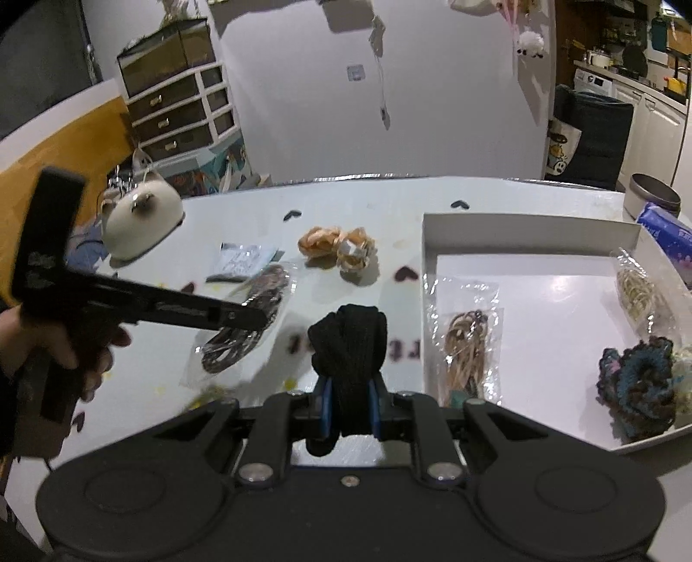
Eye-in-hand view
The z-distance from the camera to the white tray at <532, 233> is 0.343 m.
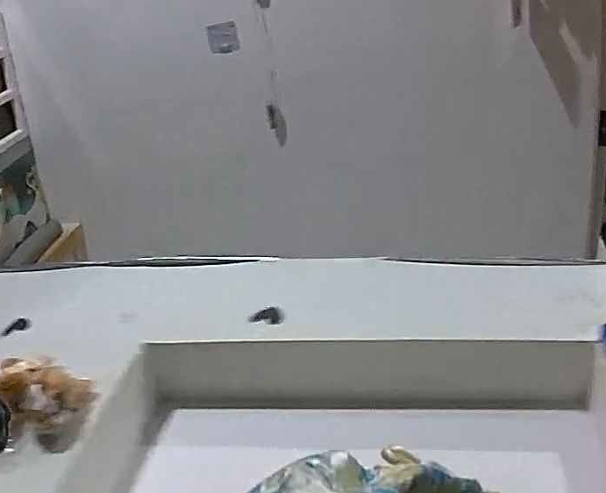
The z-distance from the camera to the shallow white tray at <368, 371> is 0.435 m.
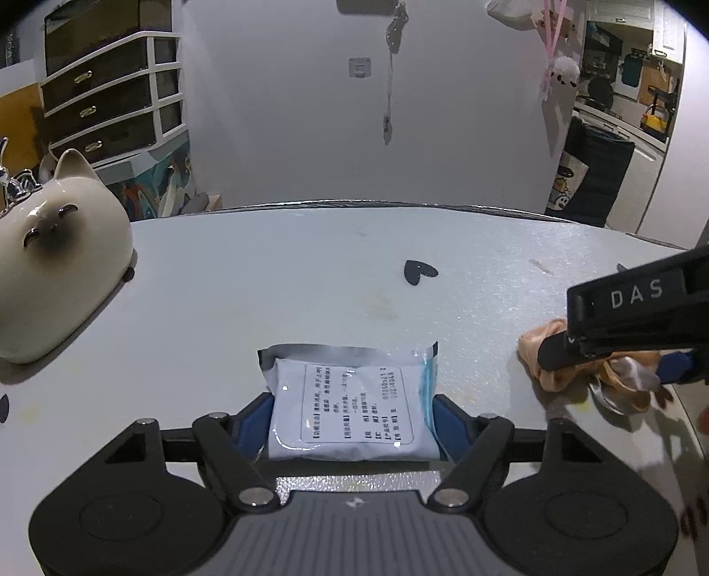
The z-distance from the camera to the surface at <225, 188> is 0.878 m.
